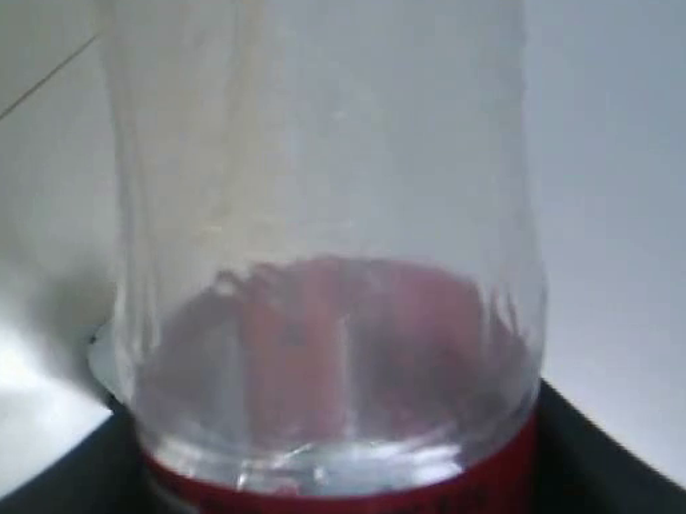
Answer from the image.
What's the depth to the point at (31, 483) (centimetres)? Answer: Roughly 8.0 centimetres.
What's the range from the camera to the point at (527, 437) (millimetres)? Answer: The point at (527, 437) sits about 111 millimetres away.
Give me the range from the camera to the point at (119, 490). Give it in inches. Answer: The point at (119, 490) sits about 4.2 inches away.
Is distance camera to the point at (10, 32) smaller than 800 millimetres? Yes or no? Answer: yes
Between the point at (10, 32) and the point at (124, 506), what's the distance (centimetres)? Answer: 43.4 centimetres or so.
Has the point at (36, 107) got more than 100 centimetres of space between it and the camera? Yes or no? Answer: no
